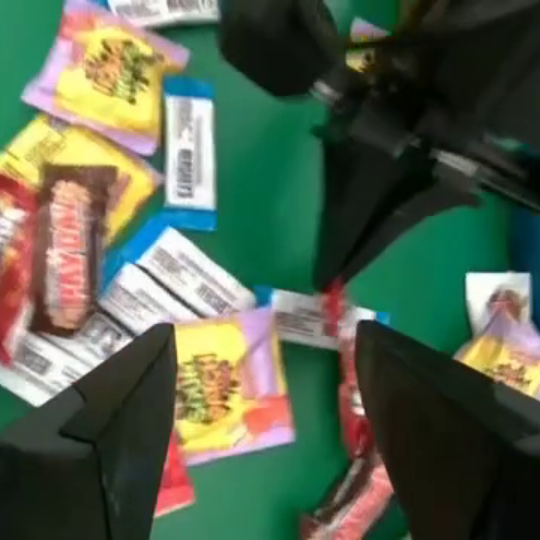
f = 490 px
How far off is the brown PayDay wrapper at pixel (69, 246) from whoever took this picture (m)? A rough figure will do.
Depth: 0.25 m.

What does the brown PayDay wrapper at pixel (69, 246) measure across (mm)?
Something like 32 mm.

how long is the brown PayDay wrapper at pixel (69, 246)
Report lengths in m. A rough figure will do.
0.09 m end to end.

